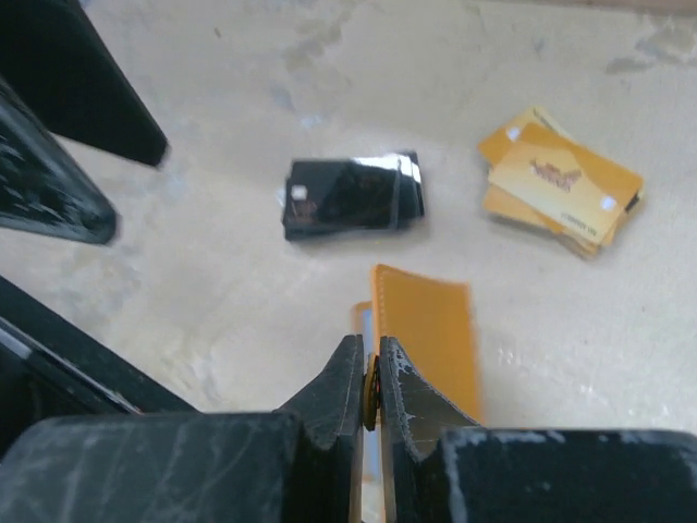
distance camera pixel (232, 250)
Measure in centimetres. Around 39.6 centimetres.
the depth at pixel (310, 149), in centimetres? Around 39.9 centimetres.
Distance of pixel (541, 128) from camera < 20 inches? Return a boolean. True
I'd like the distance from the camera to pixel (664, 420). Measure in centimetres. Around 27.0 centimetres.
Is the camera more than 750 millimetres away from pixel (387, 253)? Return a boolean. False
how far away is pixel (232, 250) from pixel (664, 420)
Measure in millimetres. Around 330 millimetres.
